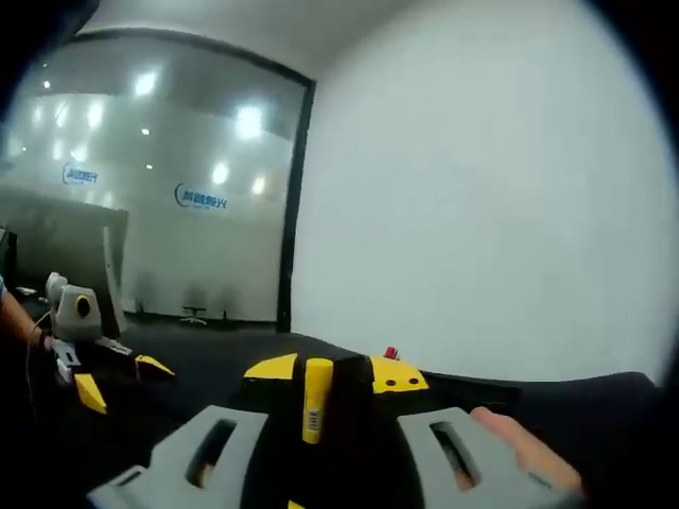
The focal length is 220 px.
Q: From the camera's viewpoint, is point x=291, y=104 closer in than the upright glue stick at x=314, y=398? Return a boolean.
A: False
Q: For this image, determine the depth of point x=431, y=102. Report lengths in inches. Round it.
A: 21 in.
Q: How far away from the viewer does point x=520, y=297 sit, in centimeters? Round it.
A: 33 cm.
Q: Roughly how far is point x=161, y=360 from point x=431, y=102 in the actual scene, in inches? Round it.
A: 40 in.
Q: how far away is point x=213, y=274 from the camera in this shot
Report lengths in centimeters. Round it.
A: 83 cm.
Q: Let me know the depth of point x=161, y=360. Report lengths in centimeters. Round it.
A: 34 cm.
